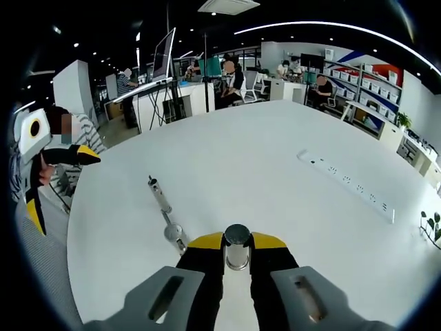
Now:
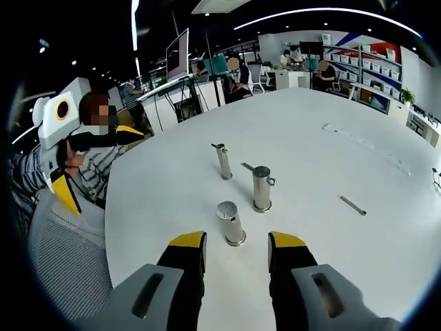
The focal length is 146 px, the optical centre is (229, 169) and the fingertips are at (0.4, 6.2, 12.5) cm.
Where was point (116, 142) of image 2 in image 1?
[78, 161]
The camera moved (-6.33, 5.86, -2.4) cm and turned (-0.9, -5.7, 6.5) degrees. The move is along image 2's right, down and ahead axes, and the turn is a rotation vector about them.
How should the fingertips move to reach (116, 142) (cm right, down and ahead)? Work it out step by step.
Same point in image 1: (78, 161)
Lens distortion: too large to triangulate
Depth ≈ 16.6 cm
Right of the camera ≈ -16.8 cm
Down from the camera ≈ -4.0 cm
Offset = (right, down, depth) - fingertips = (-16.8, -4.0, 16.6) - (0.4, 6.2, 12.5) = (-17.2, -10.2, 4.1) cm
If I closed now, would that point be between the fingertips? no
